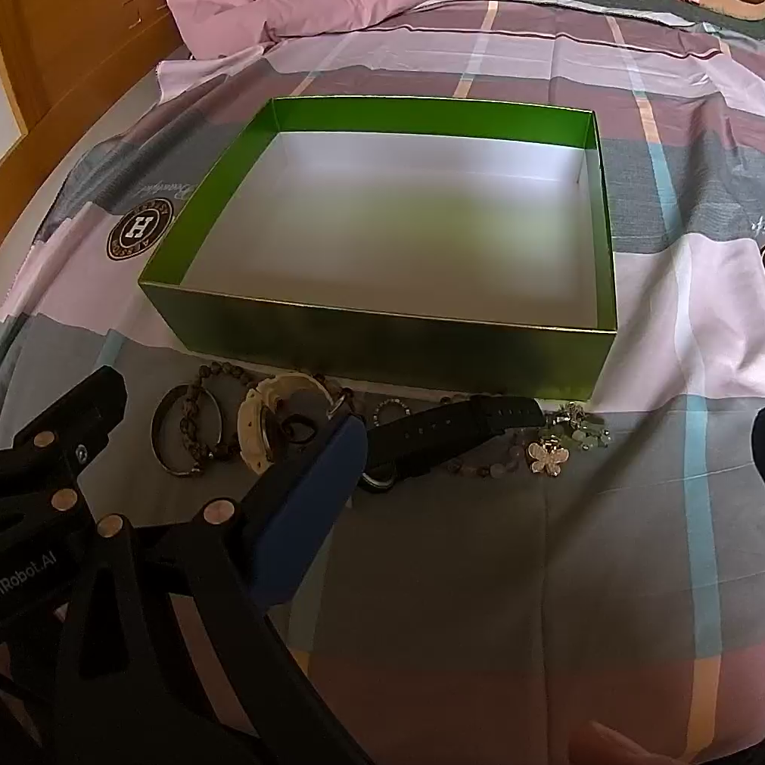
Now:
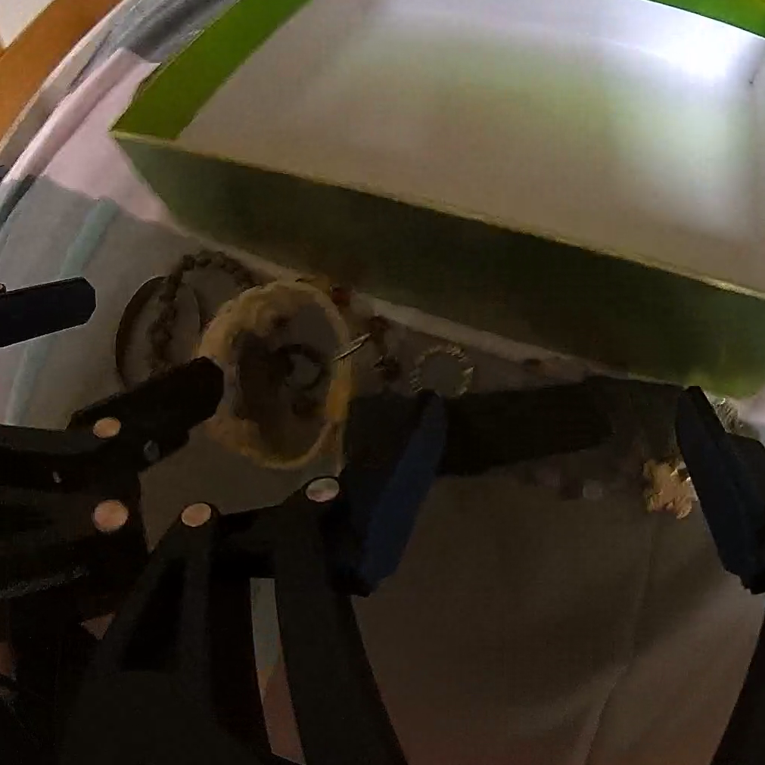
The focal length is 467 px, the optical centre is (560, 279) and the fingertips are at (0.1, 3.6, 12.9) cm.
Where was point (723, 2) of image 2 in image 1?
[543, 130]
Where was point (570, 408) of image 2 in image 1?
[457, 418]
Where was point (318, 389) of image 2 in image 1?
[312, 442]
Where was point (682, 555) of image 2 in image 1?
[563, 502]
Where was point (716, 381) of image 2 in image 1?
[563, 391]
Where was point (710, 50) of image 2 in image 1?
[544, 163]
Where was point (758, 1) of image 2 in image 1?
[568, 124]
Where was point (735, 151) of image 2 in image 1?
[566, 235]
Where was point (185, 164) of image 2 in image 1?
[189, 301]
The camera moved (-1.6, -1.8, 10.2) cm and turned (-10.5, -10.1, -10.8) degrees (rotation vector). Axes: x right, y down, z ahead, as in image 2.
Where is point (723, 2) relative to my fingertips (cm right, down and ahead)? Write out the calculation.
Same point in image 1: (543, 130)
Lens distortion: too large to triangulate
Depth ≈ 21.4 cm
Right of the camera ≈ 9.0 cm
Down from the camera ≈ -15.3 cm
Offset = (right, down, depth) − fingertips = (9.0, -15.3, 21.4) − (0.1, 3.6, 12.9) = (8.9, -18.9, 8.5) cm
Between the fingers? no
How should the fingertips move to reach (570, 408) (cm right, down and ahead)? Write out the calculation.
Same point in image 1: (457, 418)
Lens distortion: small
With the camera's turn undone = (457, 418) rotated by (10.5, 10.1, 10.8) degrees = (528, 314)
Parallax in y = 314 − 408 = -94 px
Pixels from centre = 314 − 279 = 35 px
Depth = (focal length × move down − pixels from centre × move ahead) / parallax = (467 × (-1.8) − 35 × 10.2) / (-94) = (-840.6 − 357) / (-94) = -1197.6 / (-94) = 12.7 cm
Right of the camera = (x − centre x) × depth / focal length = (570 − 560) × 12.7 / 467 = 0.3 cm
Down from the camera = (y − centre y) × depth / focal length = (408 − 279) × 12.7 / 467 = 3.5 cm
Offset = (right, down, depth) − fingertips = (0.3, 3.5, 12.7) − (0.1, 3.6, 12.9) = (0.2, -0.1, -0.2) cm
Between the fingers? yes
